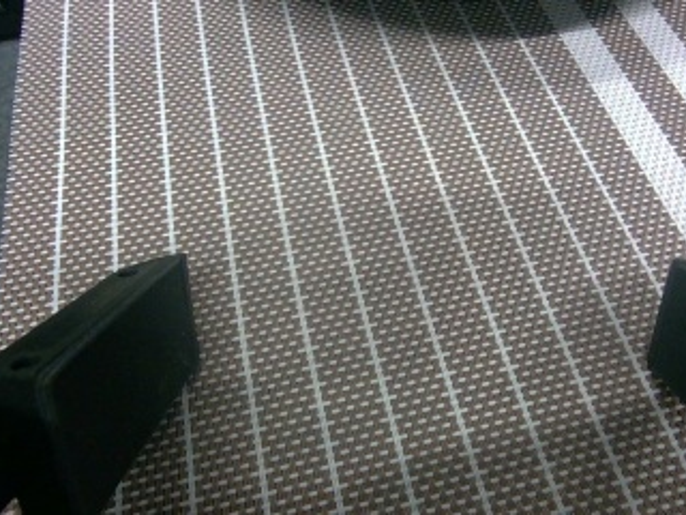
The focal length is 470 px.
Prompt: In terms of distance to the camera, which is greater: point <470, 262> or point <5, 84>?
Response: Out of point <470, 262> and point <5, 84>, the one further from the camera is point <5, 84>.

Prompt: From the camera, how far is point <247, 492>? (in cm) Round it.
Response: The distance from the camera to point <247, 492> is 9cm.

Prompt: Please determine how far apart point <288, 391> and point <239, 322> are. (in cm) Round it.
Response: The distance of point <288, 391> from point <239, 322> is about 2cm.

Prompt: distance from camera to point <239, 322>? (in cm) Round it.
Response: From where the picture was taken, point <239, 322> is about 10cm away.

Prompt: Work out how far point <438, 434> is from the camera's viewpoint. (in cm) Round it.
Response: The picture puts point <438, 434> at a depth of 9cm.

